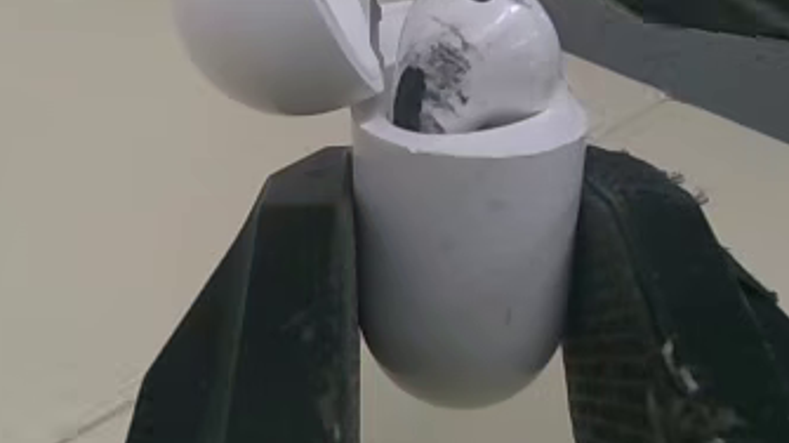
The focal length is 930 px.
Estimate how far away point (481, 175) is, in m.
0.073
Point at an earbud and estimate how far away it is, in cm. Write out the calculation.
Pixel: (481, 53)
Edge pixels: (399, 51), (559, 51)
Apparent span = 559 − 399 = 160 px
Real span ≈ 1.3 cm
Depth = focal length × real span / apparent span = 930 × 1.3 / 160 = 7.6 cm
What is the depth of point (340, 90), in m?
0.078
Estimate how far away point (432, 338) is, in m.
0.080
